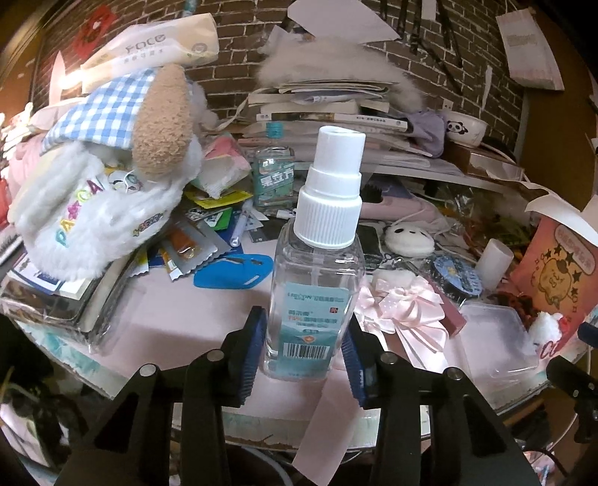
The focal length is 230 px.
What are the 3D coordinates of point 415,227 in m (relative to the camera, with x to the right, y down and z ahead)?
(0.134, -0.031, 0.240)

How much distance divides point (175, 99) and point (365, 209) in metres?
0.248

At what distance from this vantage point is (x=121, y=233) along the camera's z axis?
0.122 meters

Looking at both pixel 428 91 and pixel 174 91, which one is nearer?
pixel 174 91

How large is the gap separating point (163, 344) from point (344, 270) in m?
0.130

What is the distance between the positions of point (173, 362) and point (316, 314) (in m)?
0.103

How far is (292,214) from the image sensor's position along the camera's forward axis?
0.913ft

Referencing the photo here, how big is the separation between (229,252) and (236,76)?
595mm

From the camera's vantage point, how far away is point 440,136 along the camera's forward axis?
1.066ft

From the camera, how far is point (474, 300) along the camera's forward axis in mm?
192

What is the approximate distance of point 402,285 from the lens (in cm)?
15.5

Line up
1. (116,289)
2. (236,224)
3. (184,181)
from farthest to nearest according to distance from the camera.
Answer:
(236,224), (184,181), (116,289)

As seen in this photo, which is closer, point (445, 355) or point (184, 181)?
point (445, 355)

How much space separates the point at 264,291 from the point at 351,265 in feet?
0.379

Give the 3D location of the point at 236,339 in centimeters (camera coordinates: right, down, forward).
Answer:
(-2.5, 3.3, 8.5)

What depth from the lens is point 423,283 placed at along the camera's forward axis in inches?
6.21

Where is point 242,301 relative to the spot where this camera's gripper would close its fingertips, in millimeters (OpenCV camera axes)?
(-43, 0, 39)

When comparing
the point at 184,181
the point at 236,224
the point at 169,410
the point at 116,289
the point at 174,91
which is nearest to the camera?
the point at 169,410

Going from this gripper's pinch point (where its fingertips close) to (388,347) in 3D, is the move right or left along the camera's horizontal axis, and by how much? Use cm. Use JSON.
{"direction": "right", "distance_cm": 6.3}

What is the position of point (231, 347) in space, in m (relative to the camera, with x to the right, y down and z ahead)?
(-0.026, 0.035, 0.080)

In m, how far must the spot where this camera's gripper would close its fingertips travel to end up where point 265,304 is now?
0.048

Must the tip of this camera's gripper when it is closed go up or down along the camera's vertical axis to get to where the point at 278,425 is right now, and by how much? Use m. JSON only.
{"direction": "down", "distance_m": 0.057}

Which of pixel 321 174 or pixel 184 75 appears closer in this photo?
pixel 321 174

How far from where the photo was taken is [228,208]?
263mm

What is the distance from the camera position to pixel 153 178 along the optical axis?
14.0cm

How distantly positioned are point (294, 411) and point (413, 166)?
34.0 cm

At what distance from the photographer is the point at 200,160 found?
211mm
